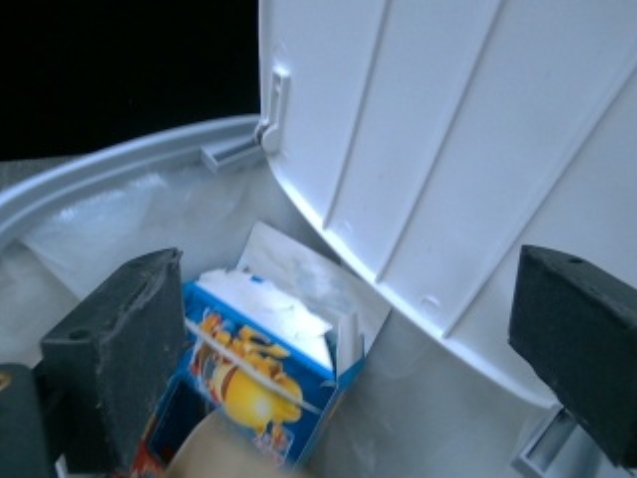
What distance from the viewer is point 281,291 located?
0.731 feet

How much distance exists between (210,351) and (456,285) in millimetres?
129

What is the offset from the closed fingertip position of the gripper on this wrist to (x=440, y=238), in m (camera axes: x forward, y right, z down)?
(0.030, 0.034, -0.007)

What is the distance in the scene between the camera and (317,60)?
152mm

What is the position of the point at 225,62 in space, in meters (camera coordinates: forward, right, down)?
(1.280, -0.276, -0.525)

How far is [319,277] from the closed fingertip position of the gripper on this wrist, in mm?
115

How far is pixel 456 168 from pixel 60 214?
137mm

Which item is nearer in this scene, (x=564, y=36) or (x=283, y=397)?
(x=564, y=36)

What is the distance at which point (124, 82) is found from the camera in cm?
124.4

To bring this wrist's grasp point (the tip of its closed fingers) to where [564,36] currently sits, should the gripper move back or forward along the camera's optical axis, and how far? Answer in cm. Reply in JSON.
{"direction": "back", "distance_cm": 1.7}

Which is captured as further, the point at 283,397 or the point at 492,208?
the point at 283,397

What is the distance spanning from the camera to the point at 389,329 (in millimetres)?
217

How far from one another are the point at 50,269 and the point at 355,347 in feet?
0.44

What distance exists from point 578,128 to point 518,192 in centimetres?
2.2

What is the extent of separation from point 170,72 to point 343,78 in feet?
4.19

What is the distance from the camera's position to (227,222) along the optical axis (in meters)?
0.22

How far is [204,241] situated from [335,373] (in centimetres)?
8.9

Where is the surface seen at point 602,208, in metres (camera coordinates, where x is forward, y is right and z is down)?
(0.102, 0.067, -0.007)

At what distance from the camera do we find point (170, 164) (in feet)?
0.58

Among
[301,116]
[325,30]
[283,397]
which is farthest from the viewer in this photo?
[283,397]

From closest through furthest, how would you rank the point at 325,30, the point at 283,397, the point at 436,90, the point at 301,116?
the point at 436,90 → the point at 325,30 → the point at 301,116 → the point at 283,397

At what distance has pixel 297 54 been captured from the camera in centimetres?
15.9

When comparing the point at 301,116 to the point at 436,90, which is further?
the point at 301,116

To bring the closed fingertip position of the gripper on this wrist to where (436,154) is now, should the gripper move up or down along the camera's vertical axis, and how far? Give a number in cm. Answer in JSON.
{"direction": "up", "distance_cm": 3.2}

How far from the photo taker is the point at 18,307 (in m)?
0.15

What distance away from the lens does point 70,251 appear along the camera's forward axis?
16.2 cm

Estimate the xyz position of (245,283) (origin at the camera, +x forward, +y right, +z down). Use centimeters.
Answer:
(22.2, -3.7, 2.3)
